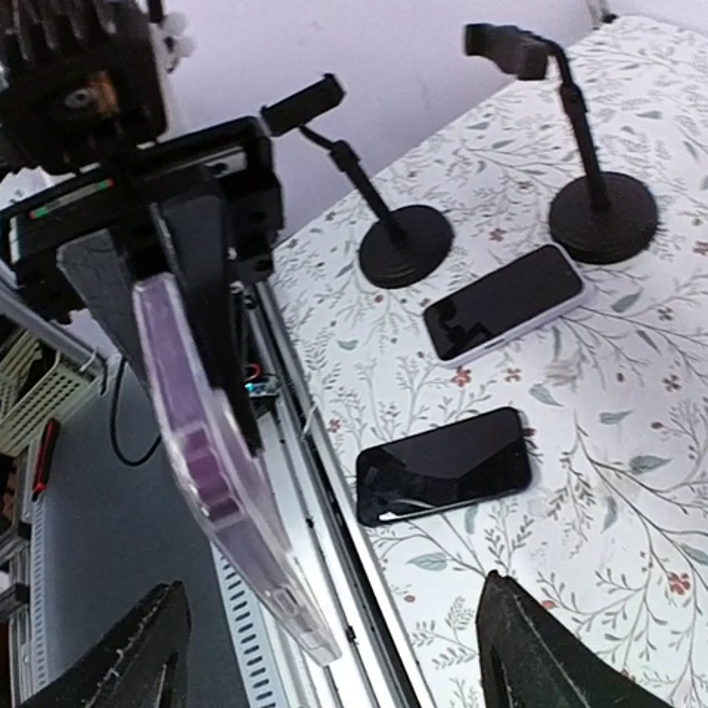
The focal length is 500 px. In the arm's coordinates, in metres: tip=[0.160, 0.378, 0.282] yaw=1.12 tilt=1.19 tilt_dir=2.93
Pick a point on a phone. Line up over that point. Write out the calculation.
Phone: at (472, 460)
Where the gripper would land: (544, 646)
Error right in the picture ≈ -0.028 m
Error up in the picture ≈ 0.149 m
Picture right, in the arm's axes = (cos(yaw), sin(yaw)) = (cos(1.12), sin(1.12)) = (0.436, 0.900)
Picture up, in the arm's axes = (-sin(yaw), cos(yaw)) = (-0.900, 0.436)
Move = error right × picture right + error up × picture up = -0.028 × (0.436, 0.900) + 0.149 × (-0.900, 0.436) = (-0.146, 0.040) m
Goal = tip + move = (0.160, 0.378) + (-0.146, 0.040) = (0.014, 0.418) m
Distance to move = √((-0.146)² + 0.040²) = 0.151 m
Lined up before the move (within 0.02 m)? 0.151 ≥ 0.02, so no
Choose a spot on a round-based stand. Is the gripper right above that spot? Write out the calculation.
Round-based stand: at (612, 235)
Where the gripper would land: (544, 646)
Error right in the picture ≈ 0.151 m
Error up in the picture ≈ 0.304 m
Picture right, in the arm's axes = (cos(yaw), sin(yaw)) = (cos(1.12), sin(1.12)) = (0.436, 0.900)
Picture up, in the arm's axes = (-sin(yaw), cos(yaw)) = (-0.900, 0.436)
Move = error right × picture right + error up × picture up = 0.151 × (0.436, 0.900) + 0.304 × (-0.900, 0.436) = (-0.208, 0.268) m
Goal = tip + move = (0.160, 0.378) + (-0.208, 0.268) = (-0.048, 0.646) m
Distance to move = √((-0.208)² + 0.268²) = 0.339 m
Lined up (within 0.02 m)? 0.339 ≥ 0.02, so no
